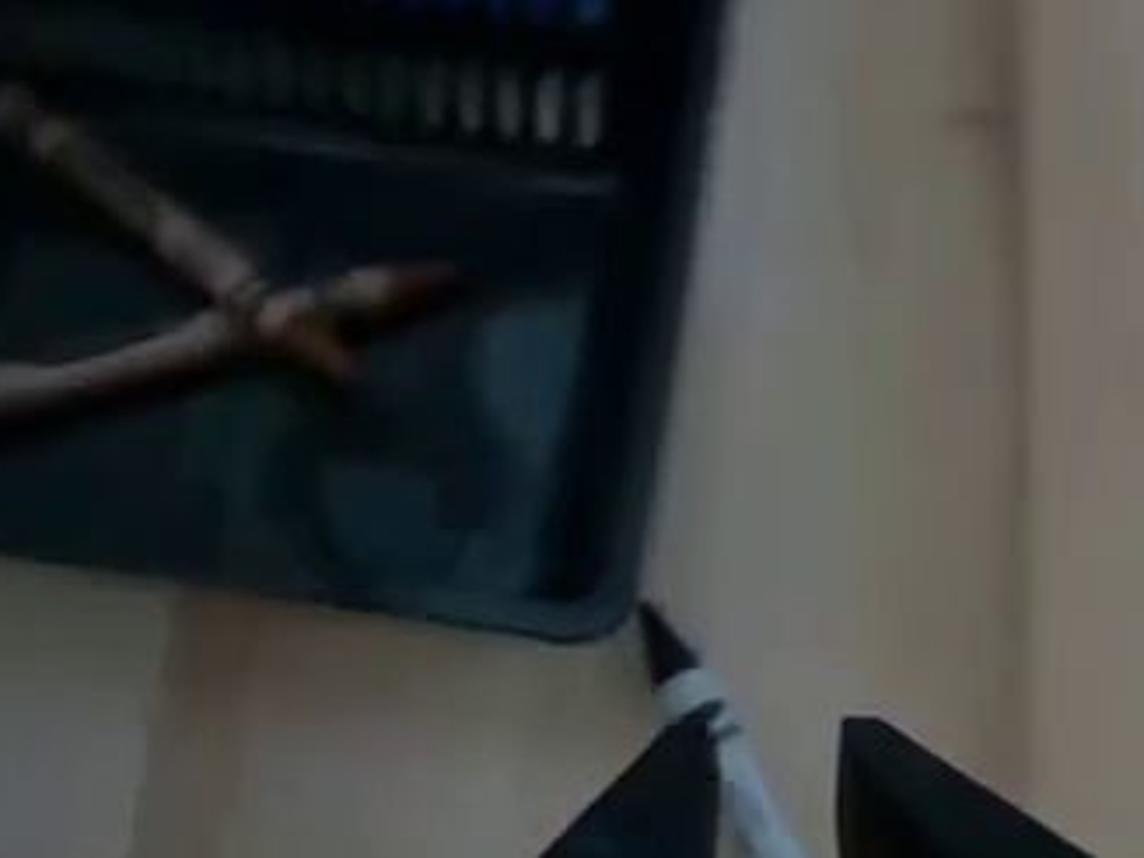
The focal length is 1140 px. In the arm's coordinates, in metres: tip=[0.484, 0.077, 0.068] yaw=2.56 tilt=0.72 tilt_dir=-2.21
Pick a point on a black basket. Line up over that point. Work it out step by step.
Black basket: at (407, 99)
Going straight down, the gripper lands at: (709, 853)
Gap right in the image ≈ -0.052 m
Gap up in the image ≈ 0.125 m
Image right, in the arm's axes = (cos(yaw), sin(yaw)) = (cos(2.56), sin(2.56)) = (-0.836, 0.549)
Image up, in the arm's axes = (-sin(yaw), cos(yaw)) = (-0.549, -0.836)
Move = gap right * image right + gap up * image up = -0.052 * (-0.836, 0.549) + 0.125 * (-0.549, -0.836) = (-0.025, -0.133) m
New position = tip + move = (0.484, 0.077) + (-0.025, -0.133) = (0.459, -0.056) m
Length of the move = sqrt((-0.025)^2 + (-0.133)^2) = 0.135 m
Lined up before moving (within 0.02 m)? 0.135 >= 0.02, so no
